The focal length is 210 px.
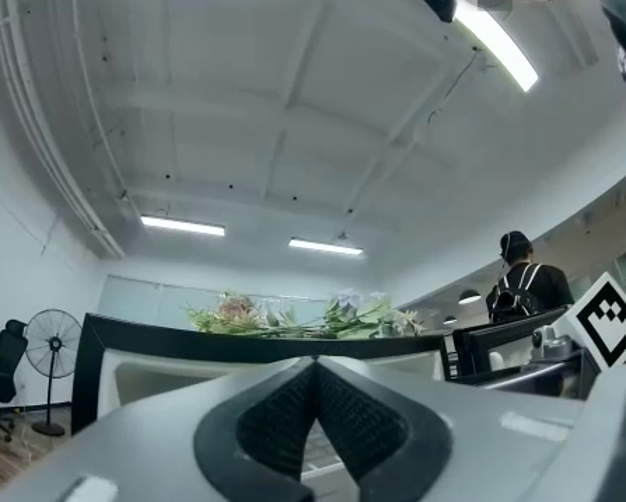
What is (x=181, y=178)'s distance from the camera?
10.685 ft

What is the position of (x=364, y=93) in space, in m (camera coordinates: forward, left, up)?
(2.241, -0.625, 1.964)

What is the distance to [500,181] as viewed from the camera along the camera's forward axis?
101.53 inches

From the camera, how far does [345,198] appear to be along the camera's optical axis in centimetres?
389.9

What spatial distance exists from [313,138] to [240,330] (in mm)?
3054

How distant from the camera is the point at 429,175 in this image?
3256 mm

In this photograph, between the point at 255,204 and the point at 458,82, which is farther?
the point at 255,204

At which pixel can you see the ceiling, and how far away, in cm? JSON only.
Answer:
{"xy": [294, 70], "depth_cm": 198.8}

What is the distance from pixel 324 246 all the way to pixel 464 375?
3212 mm

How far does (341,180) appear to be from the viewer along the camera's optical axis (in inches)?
138.24

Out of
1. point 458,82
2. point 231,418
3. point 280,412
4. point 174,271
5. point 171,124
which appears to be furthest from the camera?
point 174,271

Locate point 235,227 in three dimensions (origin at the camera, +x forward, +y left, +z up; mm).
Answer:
(4271, 1604, 486)

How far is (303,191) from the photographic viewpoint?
3726mm

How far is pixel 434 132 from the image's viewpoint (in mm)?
2542

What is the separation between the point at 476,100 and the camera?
1.962m

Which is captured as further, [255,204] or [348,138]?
[255,204]

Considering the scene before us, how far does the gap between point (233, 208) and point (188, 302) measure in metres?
1.940

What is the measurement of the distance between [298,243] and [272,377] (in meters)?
3.246
